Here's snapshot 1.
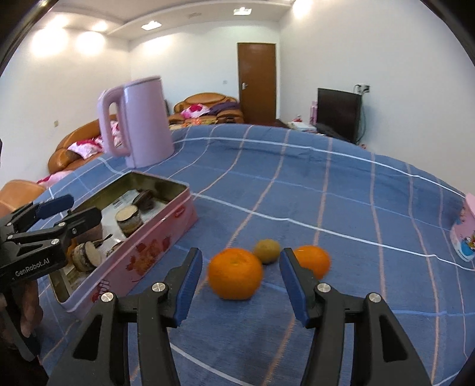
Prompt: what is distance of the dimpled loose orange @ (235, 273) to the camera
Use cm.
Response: 13.1 cm.

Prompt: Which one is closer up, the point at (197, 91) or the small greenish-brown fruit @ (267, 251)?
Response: The small greenish-brown fruit @ (267, 251).

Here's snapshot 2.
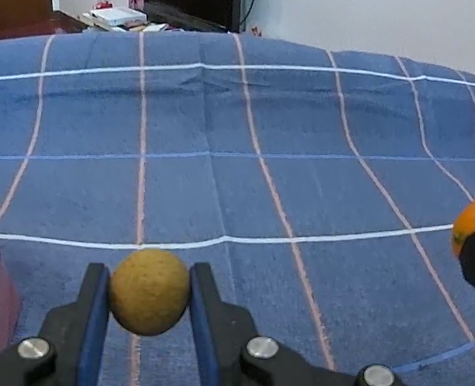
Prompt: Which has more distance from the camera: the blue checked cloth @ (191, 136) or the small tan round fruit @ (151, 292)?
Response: The blue checked cloth.

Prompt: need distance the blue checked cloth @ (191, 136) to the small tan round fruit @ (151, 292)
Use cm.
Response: 20.7 cm.

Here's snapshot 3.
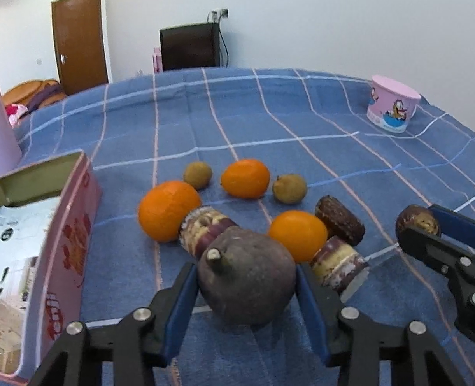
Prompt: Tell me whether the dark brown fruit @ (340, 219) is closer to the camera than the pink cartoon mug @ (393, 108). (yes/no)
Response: Yes.

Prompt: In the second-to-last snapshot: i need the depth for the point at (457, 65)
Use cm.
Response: 96.9 cm.

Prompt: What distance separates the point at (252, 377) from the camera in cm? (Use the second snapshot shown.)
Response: 7.6 cm.

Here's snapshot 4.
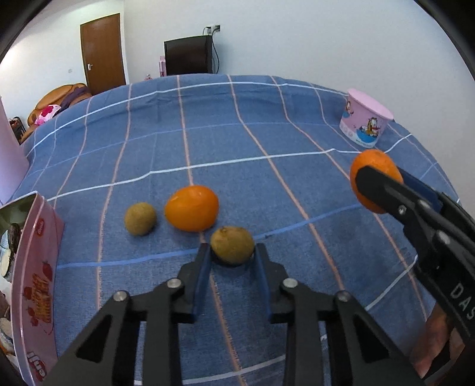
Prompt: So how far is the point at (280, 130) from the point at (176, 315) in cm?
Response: 26.1 cm.

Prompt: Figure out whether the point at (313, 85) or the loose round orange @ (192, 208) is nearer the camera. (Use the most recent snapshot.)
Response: The loose round orange @ (192, 208).

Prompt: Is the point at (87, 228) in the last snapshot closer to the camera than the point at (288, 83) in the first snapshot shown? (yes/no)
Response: Yes.

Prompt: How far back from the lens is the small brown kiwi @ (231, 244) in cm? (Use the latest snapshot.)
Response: 11.0 cm.

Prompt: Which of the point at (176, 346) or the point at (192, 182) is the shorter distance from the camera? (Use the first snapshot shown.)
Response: The point at (176, 346).

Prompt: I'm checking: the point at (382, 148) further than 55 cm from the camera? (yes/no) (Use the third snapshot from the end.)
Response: No.

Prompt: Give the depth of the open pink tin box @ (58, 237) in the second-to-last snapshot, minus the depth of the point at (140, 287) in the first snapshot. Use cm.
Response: -3.1 cm.

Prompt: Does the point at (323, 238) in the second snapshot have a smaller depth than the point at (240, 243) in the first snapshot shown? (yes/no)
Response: No.

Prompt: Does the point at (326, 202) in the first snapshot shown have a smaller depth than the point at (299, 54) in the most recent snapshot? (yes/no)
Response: Yes.

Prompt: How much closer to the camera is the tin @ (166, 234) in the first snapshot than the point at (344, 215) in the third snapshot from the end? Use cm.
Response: 6.9 cm.

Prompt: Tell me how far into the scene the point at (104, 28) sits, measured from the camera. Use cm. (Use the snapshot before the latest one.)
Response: 284.9 cm.

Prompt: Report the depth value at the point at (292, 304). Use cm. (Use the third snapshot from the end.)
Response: 18.9 cm.

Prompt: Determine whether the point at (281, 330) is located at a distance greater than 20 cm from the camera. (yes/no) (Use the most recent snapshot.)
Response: No.

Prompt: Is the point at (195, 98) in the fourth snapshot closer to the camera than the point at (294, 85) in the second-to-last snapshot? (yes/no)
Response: Yes.

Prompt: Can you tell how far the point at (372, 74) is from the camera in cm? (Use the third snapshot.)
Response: 89.6 cm.

